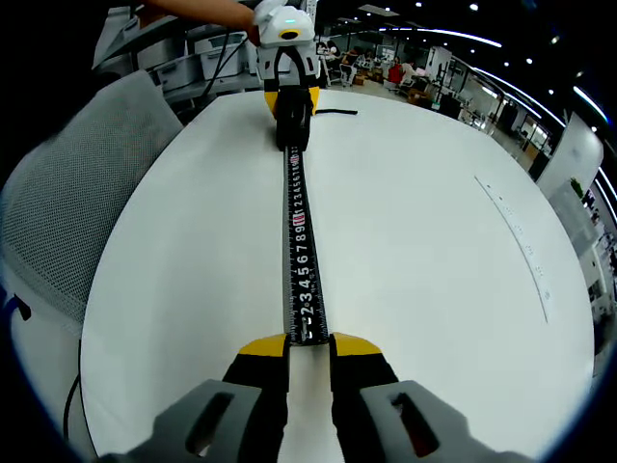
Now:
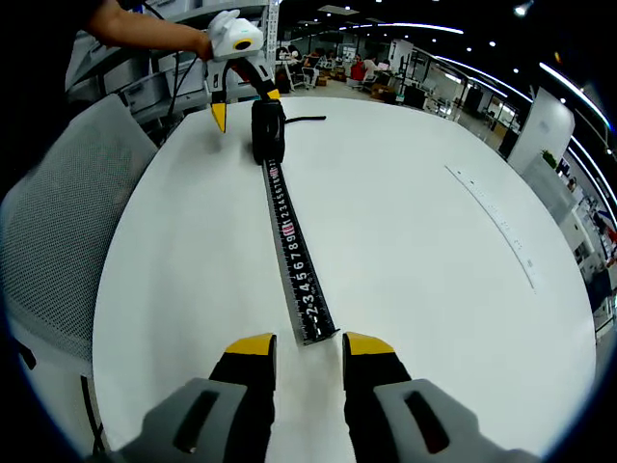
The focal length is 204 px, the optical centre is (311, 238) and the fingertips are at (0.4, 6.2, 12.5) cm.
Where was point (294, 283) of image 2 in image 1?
[294, 277]
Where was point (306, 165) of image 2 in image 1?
[331, 158]
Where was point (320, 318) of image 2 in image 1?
[314, 320]
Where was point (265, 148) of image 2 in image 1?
[289, 134]
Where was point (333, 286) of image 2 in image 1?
[336, 287]
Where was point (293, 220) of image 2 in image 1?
[305, 210]
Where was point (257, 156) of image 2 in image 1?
[280, 142]
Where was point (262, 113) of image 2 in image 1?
[288, 98]
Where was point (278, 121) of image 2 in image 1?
[304, 107]
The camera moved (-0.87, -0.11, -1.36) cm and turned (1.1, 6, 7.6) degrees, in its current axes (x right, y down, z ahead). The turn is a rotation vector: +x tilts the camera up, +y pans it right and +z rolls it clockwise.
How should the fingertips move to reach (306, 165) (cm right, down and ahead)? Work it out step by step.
Same point in image 1: (331, 158)
Lens distortion: small
Corrected for the turn = (331, 158) rotated by (-1.1, -6, -7.6) degrees = (299, 162)
Parallax in x = 299 - 306 = -7 px, too small to triangulate
Depth by eye ≈ 27.4 cm
Right of the camera ≈ -0.8 cm
Down from the camera ≈ -10.3 cm
Offset = (right, down, depth) - fingertips = (-0.8, -10.3, 27.4) - (0.4, 6.2, 12.5) = (-1.2, -16.5, 14.9) cm
Between the fingers? no
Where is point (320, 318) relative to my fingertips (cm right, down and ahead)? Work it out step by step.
Same point in image 1: (314, 320)
Lens distortion: too large to triangulate
Depth by eye ≈ 13.4 cm
Right of the camera ≈ 0.6 cm
Down from the camera ≈ 5.5 cm
Offset = (right, down, depth) - fingertips = (0.6, 5.5, 13.4) - (0.4, 6.2, 12.5) = (0.2, -0.7, 0.9) cm
Between the fingers? maybe
